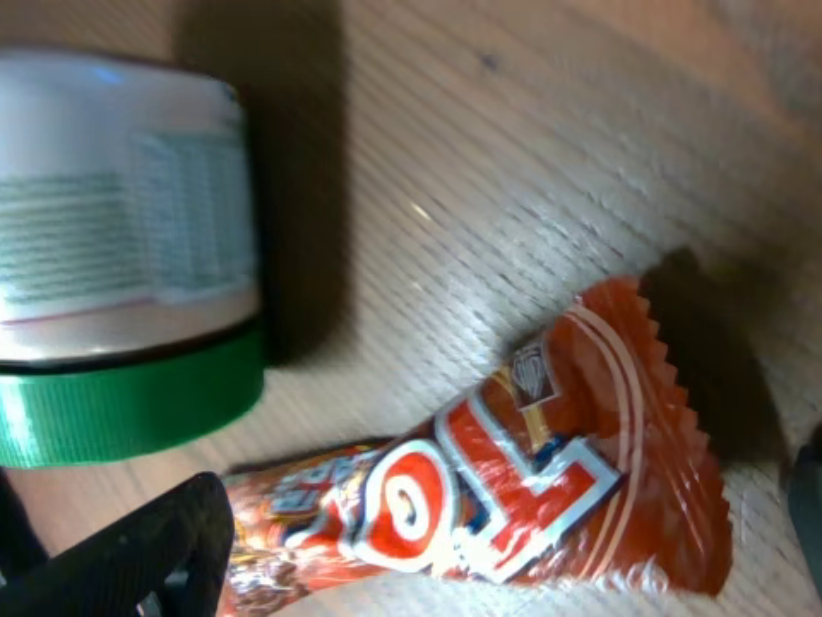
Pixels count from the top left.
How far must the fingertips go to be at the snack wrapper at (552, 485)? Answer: roughly 1.2 centimeters
